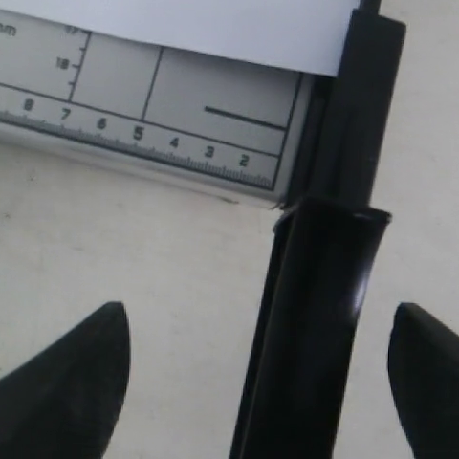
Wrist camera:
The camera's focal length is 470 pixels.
| the paper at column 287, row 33 from fingertips, gripper axes | 1 centimetre to the right / 7 centimetres up / 4 centimetres forward. |
